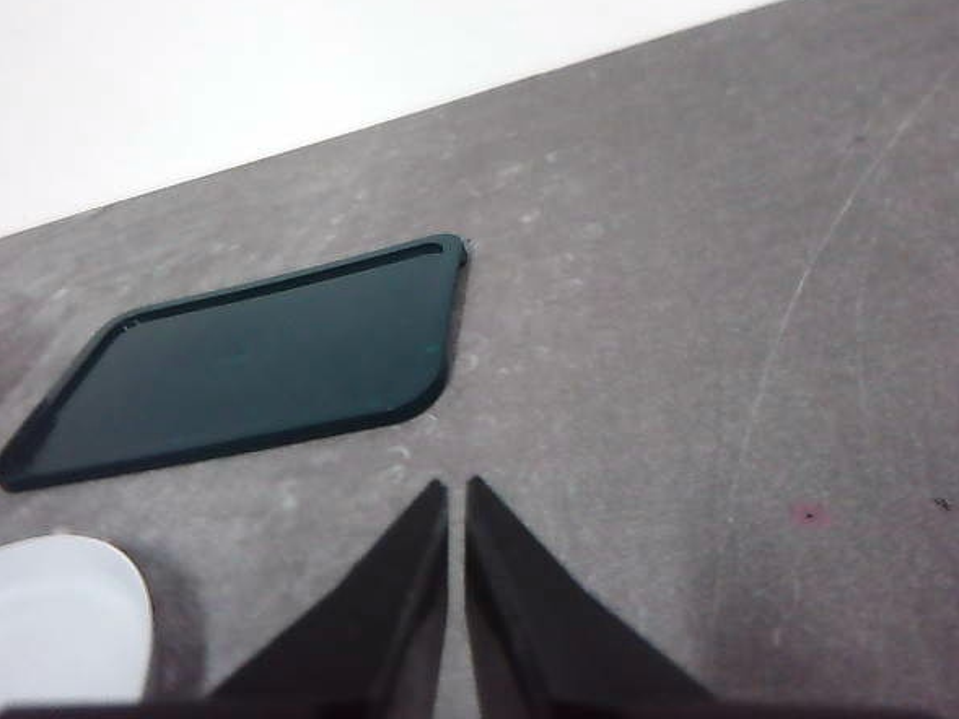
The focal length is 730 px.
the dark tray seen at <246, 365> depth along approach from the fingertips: 27.8 cm
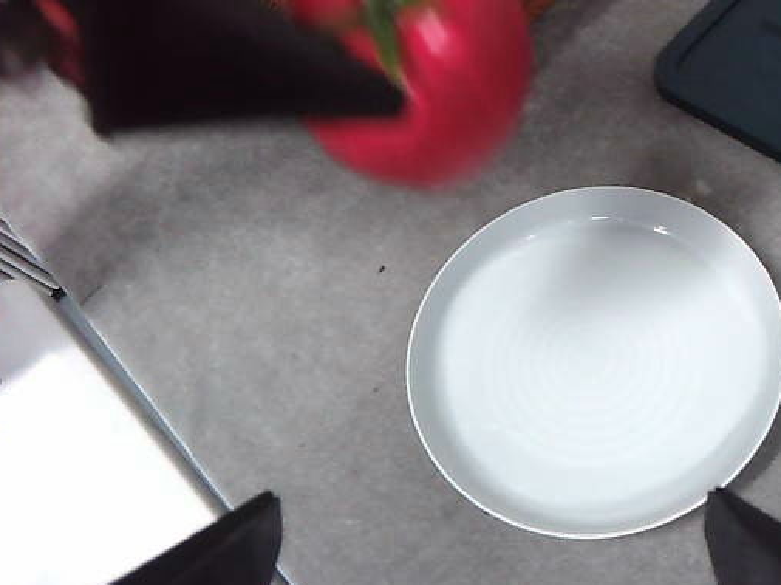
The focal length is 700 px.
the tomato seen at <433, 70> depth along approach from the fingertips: 9.6 cm
